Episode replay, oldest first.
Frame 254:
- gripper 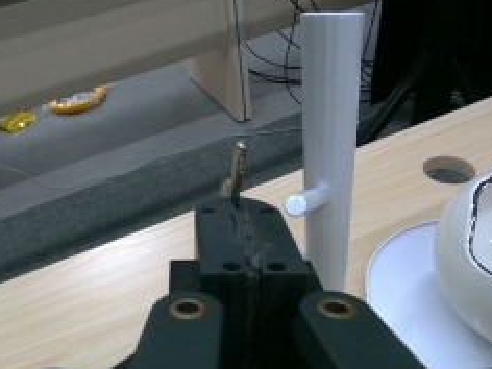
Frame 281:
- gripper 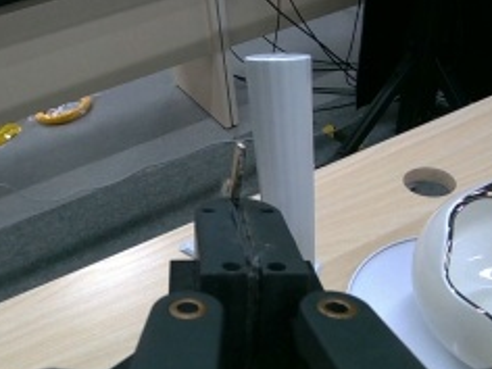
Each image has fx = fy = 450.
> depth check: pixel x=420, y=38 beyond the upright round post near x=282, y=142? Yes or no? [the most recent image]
Yes
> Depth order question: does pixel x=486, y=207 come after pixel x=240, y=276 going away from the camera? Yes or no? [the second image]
Yes
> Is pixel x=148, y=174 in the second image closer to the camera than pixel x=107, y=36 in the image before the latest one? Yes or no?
No
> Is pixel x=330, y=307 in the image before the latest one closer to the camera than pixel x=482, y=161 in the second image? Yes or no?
Yes
